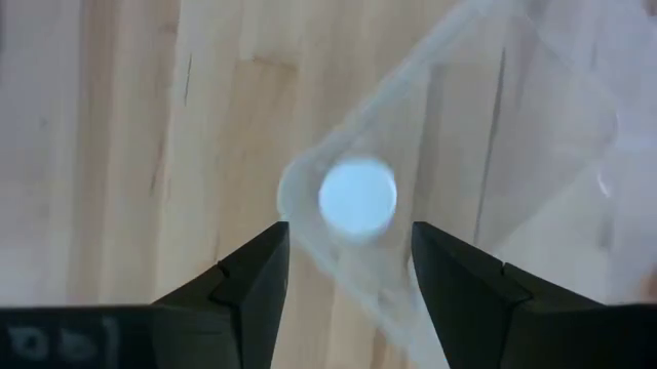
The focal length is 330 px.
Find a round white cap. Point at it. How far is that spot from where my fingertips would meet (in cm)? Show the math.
Where the fingertips would meet: at (359, 242), depth ~ 10.9 cm
Round white cap: at (359, 188), depth ~ 15.4 cm
Forward = object depth - fingertip depth = 15.4 - 10.9 = 4.5 cm
Right of the fingertips ~ 0.5 cm
Down from the fingertips ~ -1.7 cm
Total distance = sqrt(forward**2 + right**2 + down**2) = sqrt(4.5**2 + 0.5**2 + (-1.7)**2) = 4.8 cm
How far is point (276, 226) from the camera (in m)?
0.101
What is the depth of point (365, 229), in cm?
15.5
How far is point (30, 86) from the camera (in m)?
0.247
